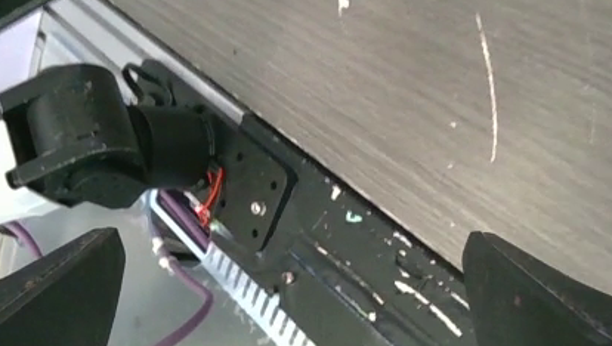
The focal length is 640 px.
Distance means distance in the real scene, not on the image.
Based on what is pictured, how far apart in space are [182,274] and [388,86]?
244mm

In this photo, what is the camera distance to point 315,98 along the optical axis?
426 millimetres

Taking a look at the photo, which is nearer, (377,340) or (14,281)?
(14,281)

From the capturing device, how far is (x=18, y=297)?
10.0 centimetres

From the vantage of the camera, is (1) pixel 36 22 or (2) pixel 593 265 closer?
(2) pixel 593 265

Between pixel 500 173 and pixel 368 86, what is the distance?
0.101 meters

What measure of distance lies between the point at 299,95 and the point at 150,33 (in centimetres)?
19.3

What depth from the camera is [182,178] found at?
0.462 m

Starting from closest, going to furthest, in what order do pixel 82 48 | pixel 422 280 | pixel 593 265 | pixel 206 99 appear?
1. pixel 593 265
2. pixel 422 280
3. pixel 206 99
4. pixel 82 48

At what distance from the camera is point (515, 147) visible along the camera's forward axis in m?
0.333

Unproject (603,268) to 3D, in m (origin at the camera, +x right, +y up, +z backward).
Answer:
(0.142, -0.045, -0.304)

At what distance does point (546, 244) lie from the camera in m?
0.323

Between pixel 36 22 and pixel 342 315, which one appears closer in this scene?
pixel 342 315

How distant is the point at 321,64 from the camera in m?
0.422

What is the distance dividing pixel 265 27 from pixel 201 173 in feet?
0.383

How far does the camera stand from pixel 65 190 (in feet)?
1.267

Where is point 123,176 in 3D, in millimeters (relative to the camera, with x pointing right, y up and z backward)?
(-113, -2, -395)

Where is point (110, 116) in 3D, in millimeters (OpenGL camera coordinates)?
(-122, 35, -396)

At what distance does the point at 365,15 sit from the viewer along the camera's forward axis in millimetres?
396

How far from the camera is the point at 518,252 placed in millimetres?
125

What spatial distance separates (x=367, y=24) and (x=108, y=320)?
29.2 centimetres

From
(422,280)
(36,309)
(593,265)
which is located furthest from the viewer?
(422,280)
